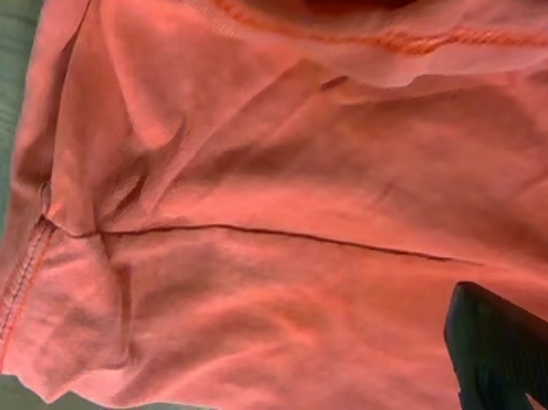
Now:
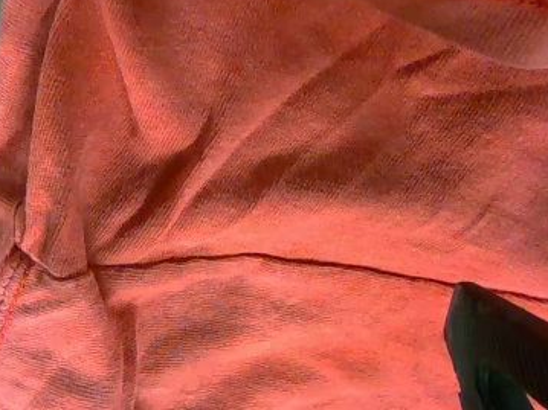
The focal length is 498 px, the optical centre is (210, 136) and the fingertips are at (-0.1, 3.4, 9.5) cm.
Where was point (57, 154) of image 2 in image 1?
[74, 148]
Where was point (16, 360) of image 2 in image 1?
[41, 302]
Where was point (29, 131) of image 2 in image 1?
[54, 132]
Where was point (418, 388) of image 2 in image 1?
[353, 334]
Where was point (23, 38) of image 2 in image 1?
[49, 65]
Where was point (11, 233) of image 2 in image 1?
[38, 208]
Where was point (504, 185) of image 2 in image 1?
[401, 169]
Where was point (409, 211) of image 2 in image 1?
[332, 189]
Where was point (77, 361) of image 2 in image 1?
[87, 302]
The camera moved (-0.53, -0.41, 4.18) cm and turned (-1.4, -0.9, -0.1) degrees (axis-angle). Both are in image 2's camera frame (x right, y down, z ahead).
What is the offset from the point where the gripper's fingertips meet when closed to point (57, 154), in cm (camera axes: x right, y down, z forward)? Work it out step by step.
Same point in image 1: (74, 148)
Lens distortion: small
Corrected for the turn = (74, 148) rotated by (1.4, 0.9, 0.1) degrees = (82, 136)
Shift in x = 82 − 57 = 25 px
Pixels from centre = 82 − 210 = -128 px
Depth = (focal length × move right − pixels from centre × move ahead) / shift = (498 × (-0.53) − (-128) × 4.18) / 25 = (-263.94 − (-535.04)) / 25 = 271.1 / 25 = 10.8 cm
Right of the camera = (x − centre x) × depth / focal length = (57 − 210) × 10.8 / 498 = -3.3 cm
Down from the camera = (y − centre y) × depth / focal length = (154 − 136) × 10.8 / 498 = 0.4 cm
Offset = (right, down, depth) − fingertips = (-3.3, 0.4, 10.8) − (-0.1, 3.4, 9.5) = (-3.2, -3.0, 1.3) cm
Would the fingertips close on that exact spot? no
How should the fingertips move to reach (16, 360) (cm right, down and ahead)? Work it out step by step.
Same point in image 1: (41, 302)
Lens distortion: small
Corrected for the turn = (41, 302) rotated by (1.4, 0.9, 0.1) degrees = (51, 287)
Shift in y = 287 − 360 = -73 px
Pixels from centre = 287 − 136 = 151 px
Depth = (focal length × move down − pixels from centre × move ahead) / shift = (498 × (-0.41) − 151 × 4.18) / (-73) = (-204.18 − 631.18) / (-73) = -835.36 / (-73) = 11.4 cm
Right of the camera = (x − centre x) × depth / focal length = (16 − 210) × 11.4 / 498 = -4.4 cm
Down from the camera = (y − centre y) × depth / focal length = (360 − 136) × 11.4 / 498 = 5.1 cm
Offset = (right, down, depth) − fingertips = (-4.4, 5.1, 11.4) − (-0.1, 3.4, 9.5) = (-4.3, 1.7, 1.9) cm
Would the fingertips close on that exact spot? no
